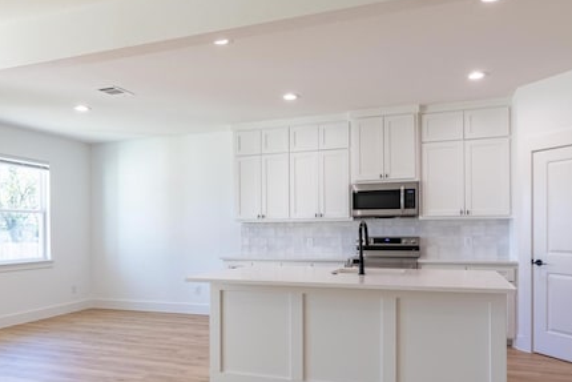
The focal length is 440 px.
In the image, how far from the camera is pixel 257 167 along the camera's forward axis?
5.65 m

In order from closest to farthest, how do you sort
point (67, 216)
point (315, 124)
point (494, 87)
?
point (494, 87) → point (315, 124) → point (67, 216)

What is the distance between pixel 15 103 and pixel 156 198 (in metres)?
2.27

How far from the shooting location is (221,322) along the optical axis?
325 centimetres

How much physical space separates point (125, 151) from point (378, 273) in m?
4.82

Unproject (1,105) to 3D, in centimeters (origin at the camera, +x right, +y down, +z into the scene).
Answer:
(-298, -88, 480)

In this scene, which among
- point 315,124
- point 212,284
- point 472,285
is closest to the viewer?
point 472,285

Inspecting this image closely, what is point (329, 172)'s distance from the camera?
5.30 meters

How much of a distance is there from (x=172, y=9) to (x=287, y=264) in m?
3.33

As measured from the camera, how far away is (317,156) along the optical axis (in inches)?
212

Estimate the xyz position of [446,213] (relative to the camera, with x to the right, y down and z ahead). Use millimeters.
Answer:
(1740, 252, 4780)

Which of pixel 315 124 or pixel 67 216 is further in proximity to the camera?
pixel 67 216

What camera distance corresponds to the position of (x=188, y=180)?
636cm

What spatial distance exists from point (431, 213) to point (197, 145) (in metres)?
3.34

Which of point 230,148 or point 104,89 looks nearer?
point 104,89

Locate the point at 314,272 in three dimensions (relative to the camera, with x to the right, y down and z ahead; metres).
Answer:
(0.22, 0.62, 3.33)

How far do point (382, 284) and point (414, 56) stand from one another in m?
1.82

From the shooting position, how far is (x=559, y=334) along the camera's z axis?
386 cm

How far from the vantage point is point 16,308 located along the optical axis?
5.65 metres

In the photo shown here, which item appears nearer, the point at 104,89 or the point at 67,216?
the point at 104,89

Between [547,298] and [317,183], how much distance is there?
8.78 feet

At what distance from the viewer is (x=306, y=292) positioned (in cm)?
303

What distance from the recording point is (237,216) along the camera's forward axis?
18.7ft
